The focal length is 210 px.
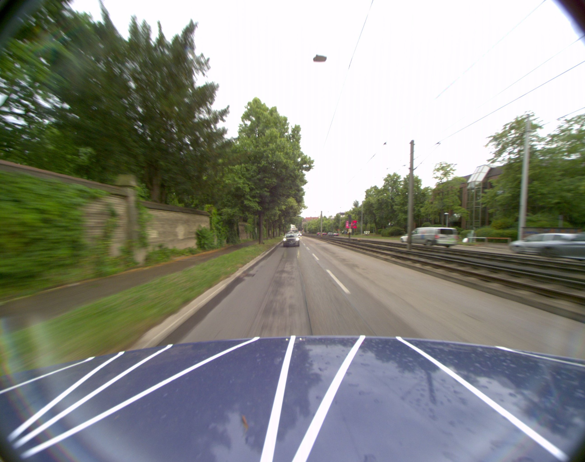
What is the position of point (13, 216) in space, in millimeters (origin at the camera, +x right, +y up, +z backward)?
(-5685, 339, -4168)

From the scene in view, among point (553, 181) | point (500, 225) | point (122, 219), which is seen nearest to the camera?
point (122, 219)

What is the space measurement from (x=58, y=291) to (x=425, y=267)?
11495 mm

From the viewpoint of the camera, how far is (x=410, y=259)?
38.3 feet

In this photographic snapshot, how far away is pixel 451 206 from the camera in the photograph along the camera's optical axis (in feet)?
109

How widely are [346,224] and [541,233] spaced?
54717 mm

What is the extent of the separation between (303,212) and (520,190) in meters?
26.9

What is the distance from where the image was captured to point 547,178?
22589 millimetres

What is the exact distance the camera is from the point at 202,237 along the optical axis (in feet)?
44.0

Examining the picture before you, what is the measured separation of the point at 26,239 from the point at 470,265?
14.2 meters

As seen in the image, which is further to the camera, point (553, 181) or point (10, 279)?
point (553, 181)

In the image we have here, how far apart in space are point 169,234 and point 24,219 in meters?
5.89

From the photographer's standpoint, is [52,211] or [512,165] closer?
[52,211]

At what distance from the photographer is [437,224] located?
137 feet

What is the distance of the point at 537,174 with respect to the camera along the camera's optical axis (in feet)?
68.0

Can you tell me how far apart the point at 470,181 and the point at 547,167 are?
14.7 metres

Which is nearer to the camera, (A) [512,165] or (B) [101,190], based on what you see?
(B) [101,190]

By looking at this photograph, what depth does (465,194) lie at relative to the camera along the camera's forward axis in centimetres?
3767

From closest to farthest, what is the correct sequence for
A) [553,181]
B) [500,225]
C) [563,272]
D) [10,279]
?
[10,279], [563,272], [553,181], [500,225]

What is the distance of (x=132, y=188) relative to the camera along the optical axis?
753cm

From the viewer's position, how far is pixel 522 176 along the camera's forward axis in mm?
22708

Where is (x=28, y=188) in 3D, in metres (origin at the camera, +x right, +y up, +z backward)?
(-5.71, 0.96, -4.42)

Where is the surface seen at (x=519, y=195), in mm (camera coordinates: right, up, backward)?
(24973, 4204, -22668)
